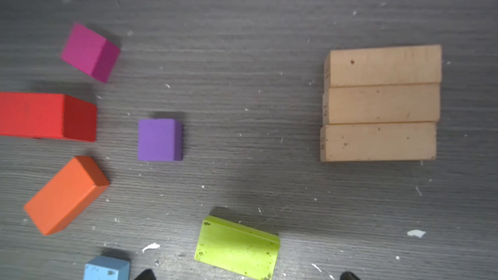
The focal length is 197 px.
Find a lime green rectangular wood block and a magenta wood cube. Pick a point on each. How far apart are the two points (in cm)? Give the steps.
Lime green rectangular wood block: at (237, 248), depth ≈ 14.6 cm
Magenta wood cube: at (89, 52), depth ≈ 15.3 cm
Difference in the image plane ≈ 18.1 cm
Depth difference = 15.3 - 14.6 = 0.7 cm
Straight-line distance = √(difference in the image plane² + depth difference²) = √(18.1² + 0.7²) = 18.1 cm
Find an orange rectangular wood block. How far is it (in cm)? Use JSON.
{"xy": [65, 195], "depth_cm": 15.5}
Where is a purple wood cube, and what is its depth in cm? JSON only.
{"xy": [159, 139], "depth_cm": 14.9}
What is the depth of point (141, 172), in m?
0.166
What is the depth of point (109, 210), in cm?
16.9
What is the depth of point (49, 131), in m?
0.140
